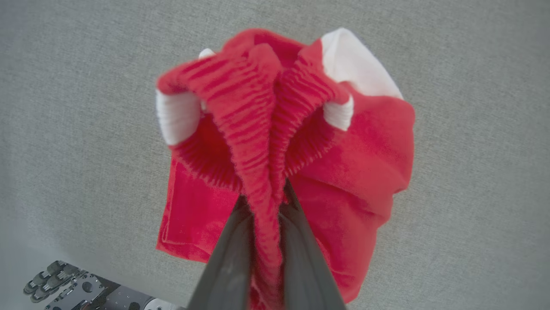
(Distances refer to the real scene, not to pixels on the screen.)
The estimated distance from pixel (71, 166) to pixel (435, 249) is 327 millimeters.
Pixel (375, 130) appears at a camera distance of 145 millimeters.
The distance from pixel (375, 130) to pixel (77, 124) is 234 millimeters.
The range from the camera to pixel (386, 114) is 144 millimeters.
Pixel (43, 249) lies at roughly 194 millimeters from the camera.
